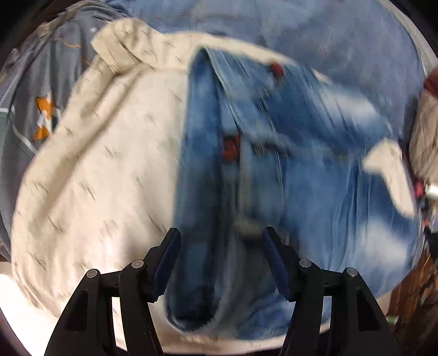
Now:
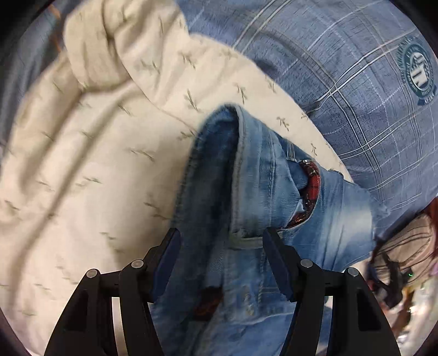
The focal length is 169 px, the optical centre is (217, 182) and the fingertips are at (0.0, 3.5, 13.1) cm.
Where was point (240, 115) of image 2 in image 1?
[208, 51]
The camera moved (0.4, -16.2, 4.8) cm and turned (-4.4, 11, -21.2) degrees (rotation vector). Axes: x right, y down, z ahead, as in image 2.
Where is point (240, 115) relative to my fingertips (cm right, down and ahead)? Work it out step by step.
In image 1: (208, 51)
Lens distortion: too large to triangulate
Estimated depth ≈ 13.7 cm
Right of the camera ≈ 2.0 cm
Down from the camera ≈ -5.8 cm
From the fingertips = (right, down, depth) - fingertips = (2.0, -5.8, 13.7) - (0.0, 3.5, 13.1) = (2.0, -9.3, 0.6) cm
Between the fingers? no
